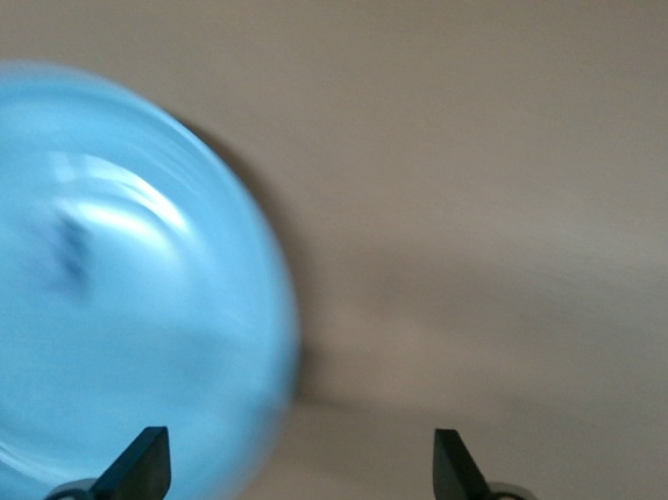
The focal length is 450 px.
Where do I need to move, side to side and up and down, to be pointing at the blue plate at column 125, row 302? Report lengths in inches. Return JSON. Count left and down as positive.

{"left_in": 3.1, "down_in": -2.0}

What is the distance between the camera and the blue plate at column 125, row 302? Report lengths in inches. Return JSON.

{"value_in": 7.8}

